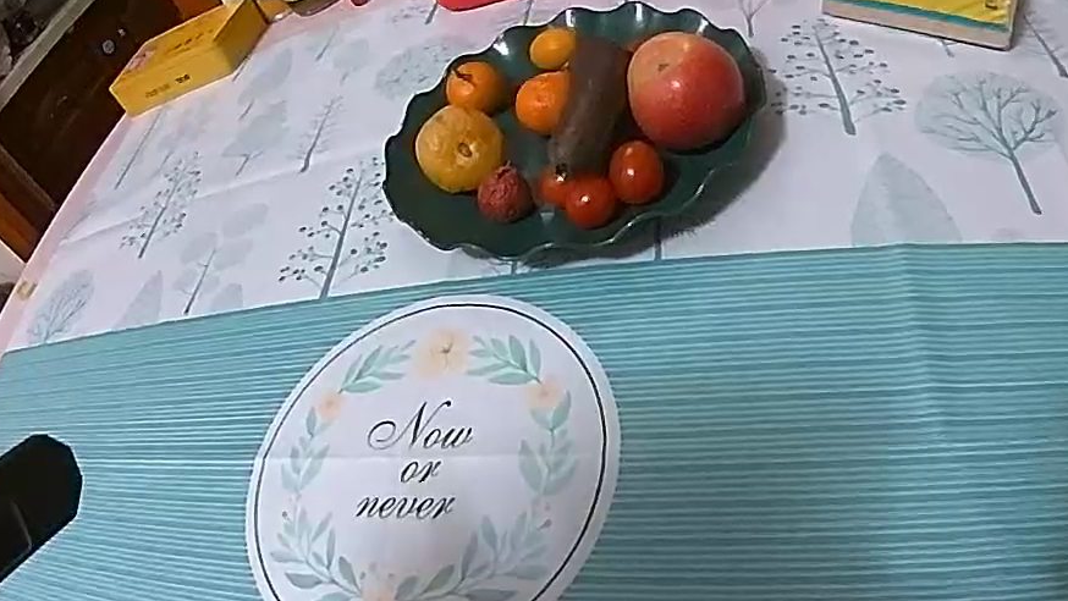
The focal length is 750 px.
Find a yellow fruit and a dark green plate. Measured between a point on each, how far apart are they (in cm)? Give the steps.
Yellow fruit: at (456, 148), depth ≈ 41.0 cm
Dark green plate: at (442, 219), depth ≈ 41.7 cm
Gap across the image ≈ 4.2 cm
Depth gap = 41.7 − 41.0 = 0.7 cm
Straight-line distance = √(gap across the image² + depth gap²) = √(4.2² + 0.7²) = 4.3 cm
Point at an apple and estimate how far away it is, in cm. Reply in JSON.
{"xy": [687, 87], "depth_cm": 36.7}
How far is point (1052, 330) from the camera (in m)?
0.298
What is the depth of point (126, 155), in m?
0.666
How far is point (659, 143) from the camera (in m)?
0.397
